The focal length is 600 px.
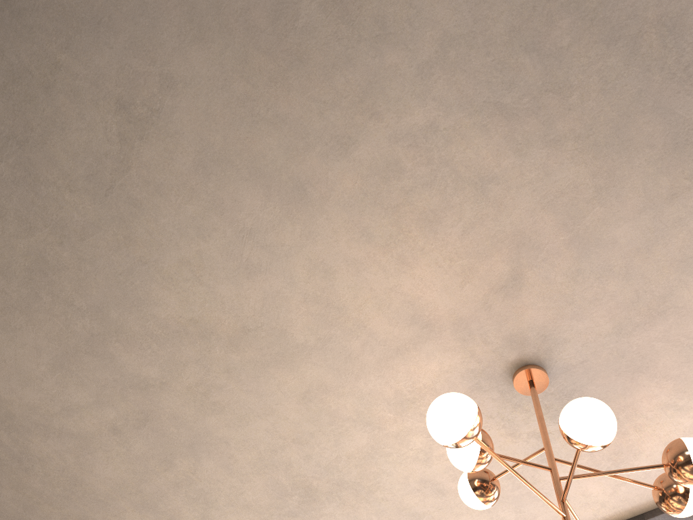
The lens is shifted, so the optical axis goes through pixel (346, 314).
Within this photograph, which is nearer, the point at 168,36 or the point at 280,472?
the point at 168,36

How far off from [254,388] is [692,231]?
2209 millimetres

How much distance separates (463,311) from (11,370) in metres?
2.50

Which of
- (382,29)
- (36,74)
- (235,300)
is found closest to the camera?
(382,29)

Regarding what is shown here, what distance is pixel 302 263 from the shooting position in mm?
2793

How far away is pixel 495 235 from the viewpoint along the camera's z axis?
2.62 meters

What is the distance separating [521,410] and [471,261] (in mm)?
908

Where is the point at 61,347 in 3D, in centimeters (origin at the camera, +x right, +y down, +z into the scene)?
(-153, 18, 321)

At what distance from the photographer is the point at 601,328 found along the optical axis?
2804 millimetres

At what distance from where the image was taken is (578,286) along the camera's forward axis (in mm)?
2707

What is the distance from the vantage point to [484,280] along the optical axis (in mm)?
2739

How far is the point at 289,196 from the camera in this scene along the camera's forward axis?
2.63m

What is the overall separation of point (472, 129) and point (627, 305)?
1093 millimetres

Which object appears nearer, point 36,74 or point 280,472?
point 36,74

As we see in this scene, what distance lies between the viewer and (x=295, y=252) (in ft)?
9.09

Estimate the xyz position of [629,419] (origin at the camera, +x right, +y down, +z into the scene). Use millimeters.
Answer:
(1446, 535, 3059)

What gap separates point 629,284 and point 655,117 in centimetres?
73

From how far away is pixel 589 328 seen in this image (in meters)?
2.81

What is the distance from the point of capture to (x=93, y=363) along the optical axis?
324 centimetres

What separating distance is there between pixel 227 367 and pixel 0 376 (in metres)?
1.34

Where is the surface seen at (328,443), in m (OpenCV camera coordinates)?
(-0.10, 0.72, 3.36)

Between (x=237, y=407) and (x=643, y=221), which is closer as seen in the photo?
(x=643, y=221)

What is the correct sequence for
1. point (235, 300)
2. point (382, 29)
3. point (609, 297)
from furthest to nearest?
point (235, 300), point (609, 297), point (382, 29)
